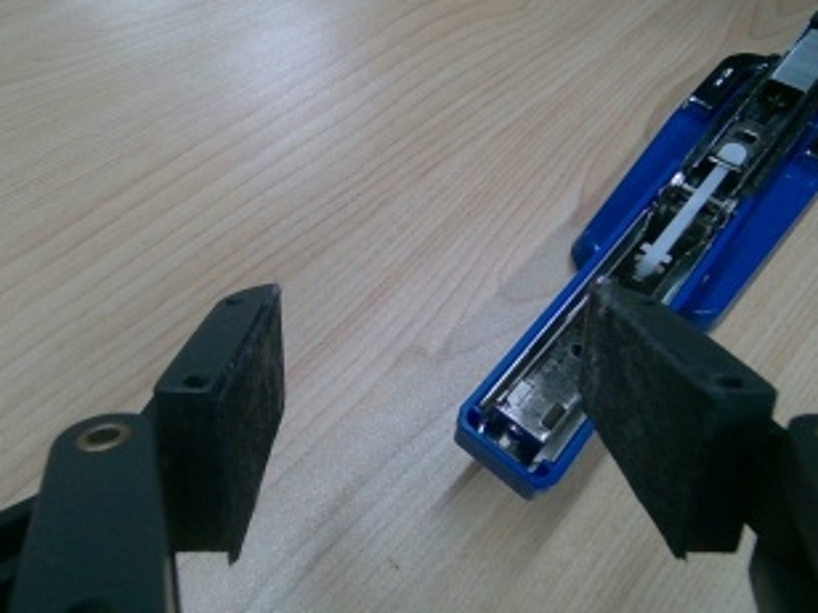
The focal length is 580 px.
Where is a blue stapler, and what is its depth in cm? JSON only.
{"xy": [718, 189], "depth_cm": 17.2}
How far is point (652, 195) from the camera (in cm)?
16.9
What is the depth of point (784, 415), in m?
0.164
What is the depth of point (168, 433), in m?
0.071
